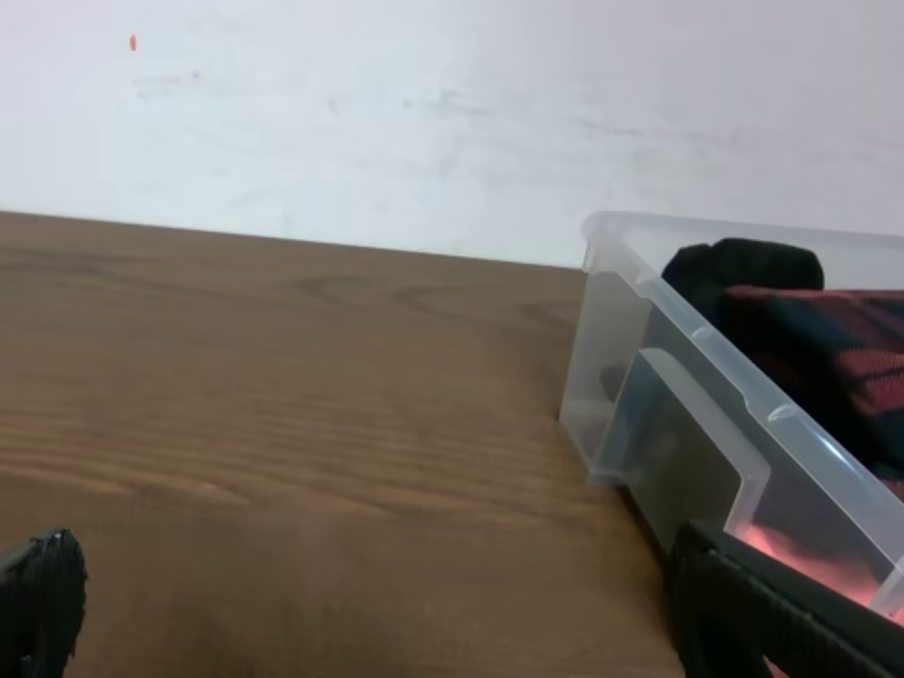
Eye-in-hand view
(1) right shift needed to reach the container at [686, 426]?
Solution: Yes.
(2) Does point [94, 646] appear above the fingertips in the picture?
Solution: No.
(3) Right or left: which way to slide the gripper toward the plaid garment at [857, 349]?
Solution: Right, that's it.
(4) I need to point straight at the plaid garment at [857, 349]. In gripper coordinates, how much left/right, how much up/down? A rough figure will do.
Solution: It's 199 millimetres right and 37 millimetres down.
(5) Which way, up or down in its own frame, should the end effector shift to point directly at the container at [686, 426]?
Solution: It's down in the gripper's frame.
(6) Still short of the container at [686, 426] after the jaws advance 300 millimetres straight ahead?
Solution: No.
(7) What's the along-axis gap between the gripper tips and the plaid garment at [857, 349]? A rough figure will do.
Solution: The plaid garment at [857, 349] is 145 millimetres ahead.
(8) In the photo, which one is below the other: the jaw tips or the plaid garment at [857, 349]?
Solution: In the photo, the jaw tips are below the plaid garment at [857, 349].
